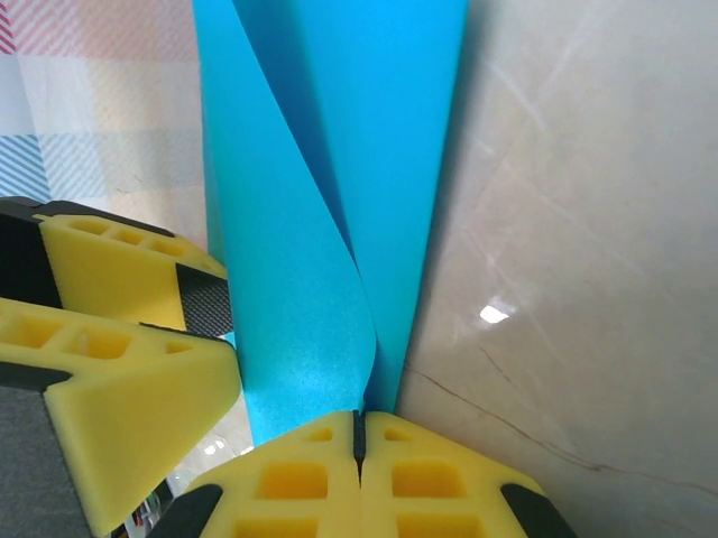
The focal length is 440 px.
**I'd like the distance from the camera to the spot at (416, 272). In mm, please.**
About 74 mm

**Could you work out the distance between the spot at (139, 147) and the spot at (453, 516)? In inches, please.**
About 7.4 in

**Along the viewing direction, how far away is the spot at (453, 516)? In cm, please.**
About 5.7 cm

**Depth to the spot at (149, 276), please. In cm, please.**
About 13.4 cm

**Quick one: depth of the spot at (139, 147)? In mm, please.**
About 189 mm

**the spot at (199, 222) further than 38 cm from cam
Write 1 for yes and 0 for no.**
0

